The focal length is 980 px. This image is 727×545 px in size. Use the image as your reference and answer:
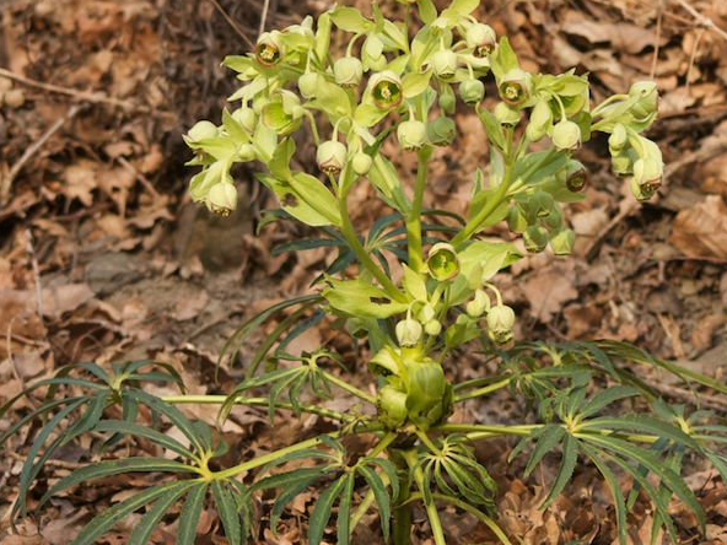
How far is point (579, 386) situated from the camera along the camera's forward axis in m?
1.96

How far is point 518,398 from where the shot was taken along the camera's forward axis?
2852mm

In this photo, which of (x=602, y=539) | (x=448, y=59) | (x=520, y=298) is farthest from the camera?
(x=520, y=298)

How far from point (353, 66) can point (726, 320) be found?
1792 millimetres

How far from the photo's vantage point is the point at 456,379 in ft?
9.31

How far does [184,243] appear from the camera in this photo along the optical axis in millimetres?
3377

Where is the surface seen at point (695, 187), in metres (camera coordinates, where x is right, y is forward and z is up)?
(1.10, 3.22, 0.28)

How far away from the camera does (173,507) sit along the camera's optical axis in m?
2.44

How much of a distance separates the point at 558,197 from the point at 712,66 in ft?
5.95

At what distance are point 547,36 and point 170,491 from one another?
7.64 ft

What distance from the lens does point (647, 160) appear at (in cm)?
176

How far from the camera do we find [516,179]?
6.08 ft

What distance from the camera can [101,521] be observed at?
1821 mm

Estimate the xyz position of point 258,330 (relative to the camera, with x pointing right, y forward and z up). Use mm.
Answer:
(-326, 3099, -183)

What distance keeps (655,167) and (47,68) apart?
2.77 m

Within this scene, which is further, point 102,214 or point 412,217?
point 102,214

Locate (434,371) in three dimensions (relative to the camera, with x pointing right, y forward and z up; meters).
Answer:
(0.13, 1.82, -0.18)

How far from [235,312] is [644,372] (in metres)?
1.29

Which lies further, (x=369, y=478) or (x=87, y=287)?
(x=87, y=287)

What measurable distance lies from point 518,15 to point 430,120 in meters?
1.82

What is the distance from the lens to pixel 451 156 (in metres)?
3.46

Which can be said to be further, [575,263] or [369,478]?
[575,263]

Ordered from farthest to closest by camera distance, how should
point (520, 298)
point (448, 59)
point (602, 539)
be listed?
point (520, 298) → point (602, 539) → point (448, 59)
